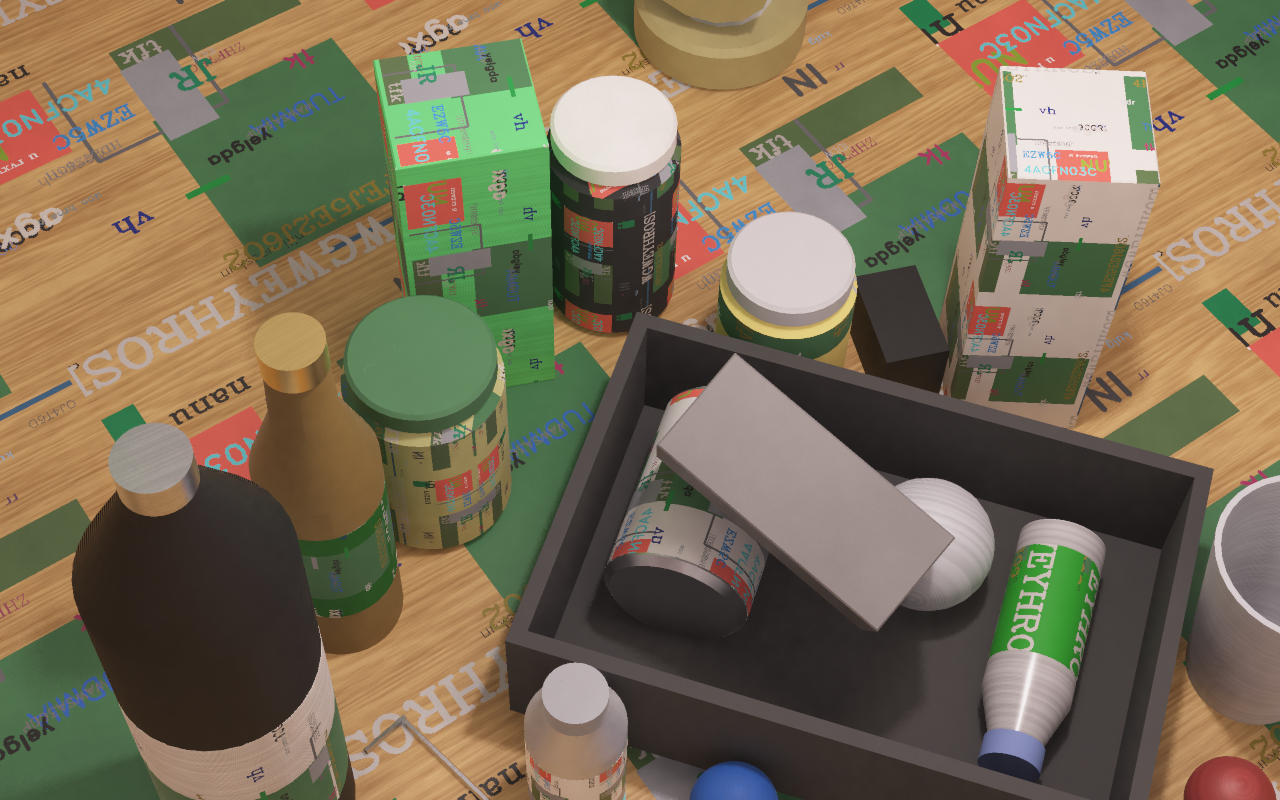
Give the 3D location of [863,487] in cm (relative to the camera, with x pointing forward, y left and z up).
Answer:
(94.3, -10.1, -4.0)

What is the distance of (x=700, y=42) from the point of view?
1.237 m

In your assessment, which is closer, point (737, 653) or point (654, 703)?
point (654, 703)

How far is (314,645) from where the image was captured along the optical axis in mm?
860

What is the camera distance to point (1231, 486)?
3.655 ft

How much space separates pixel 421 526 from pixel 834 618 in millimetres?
215

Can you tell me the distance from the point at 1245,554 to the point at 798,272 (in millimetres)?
261

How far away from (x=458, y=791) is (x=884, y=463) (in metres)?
0.284

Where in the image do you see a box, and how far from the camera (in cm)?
[473,192], 99.6 cm

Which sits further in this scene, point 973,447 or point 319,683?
point 973,447

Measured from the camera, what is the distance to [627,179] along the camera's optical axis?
1.050 metres

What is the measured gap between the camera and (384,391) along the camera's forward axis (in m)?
0.987

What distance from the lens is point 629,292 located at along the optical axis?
1.126 meters

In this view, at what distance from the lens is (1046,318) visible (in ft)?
3.442

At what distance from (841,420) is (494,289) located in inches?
7.57

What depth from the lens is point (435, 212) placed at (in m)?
1.003

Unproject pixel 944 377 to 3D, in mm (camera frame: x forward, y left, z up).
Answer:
(1141, -167, 12)
